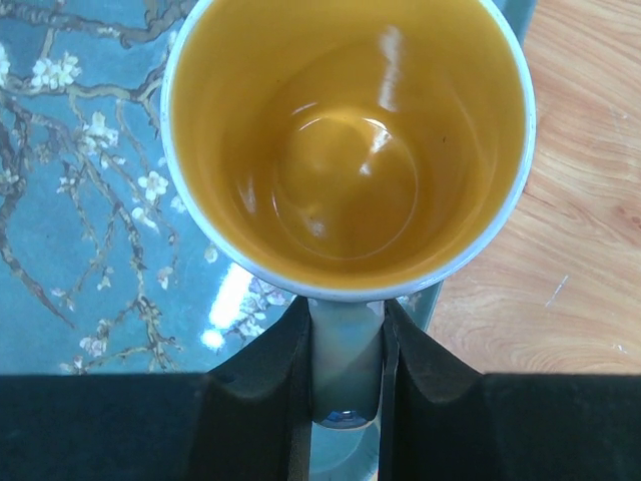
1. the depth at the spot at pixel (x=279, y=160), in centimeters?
about 15.4 centimeters
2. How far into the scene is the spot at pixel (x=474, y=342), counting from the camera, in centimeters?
about 24.9 centimeters
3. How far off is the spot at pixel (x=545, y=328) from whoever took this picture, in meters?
about 0.246 meters
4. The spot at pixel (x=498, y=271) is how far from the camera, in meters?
about 0.245 meters
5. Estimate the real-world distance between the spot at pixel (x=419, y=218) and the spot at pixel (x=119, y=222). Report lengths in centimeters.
about 17.7 centimeters
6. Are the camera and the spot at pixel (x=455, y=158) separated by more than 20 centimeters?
no
